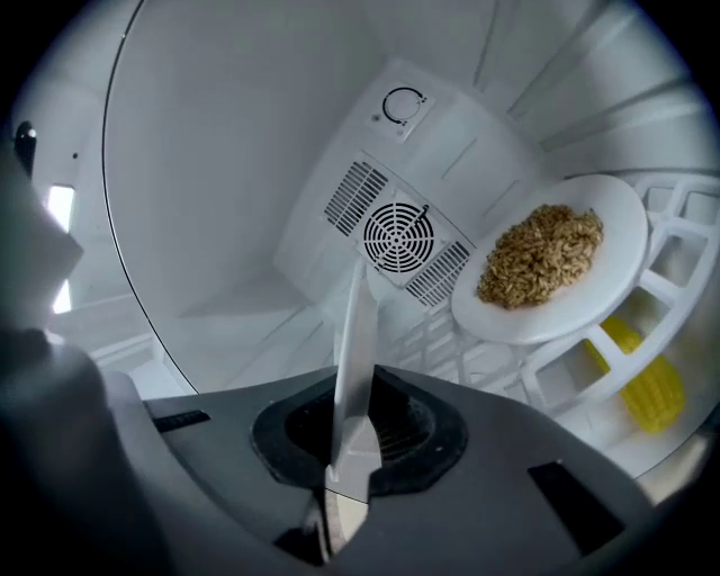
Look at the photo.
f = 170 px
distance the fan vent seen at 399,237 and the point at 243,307 Just about 21.8 cm.
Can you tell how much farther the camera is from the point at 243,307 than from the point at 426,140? Roughly 6.7 cm.
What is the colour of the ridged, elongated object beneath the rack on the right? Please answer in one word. Yellow
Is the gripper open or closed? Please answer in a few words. It appears closed.
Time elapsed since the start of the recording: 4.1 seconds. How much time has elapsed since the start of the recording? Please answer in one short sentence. The elapsed time is 4.1 seconds.
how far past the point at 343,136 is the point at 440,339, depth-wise Around 5.3 cm deeper.
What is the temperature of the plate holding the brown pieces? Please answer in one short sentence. The temperature of the plate cannot be determined from the photo.
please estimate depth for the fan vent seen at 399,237 Looks like 17.9 cm.
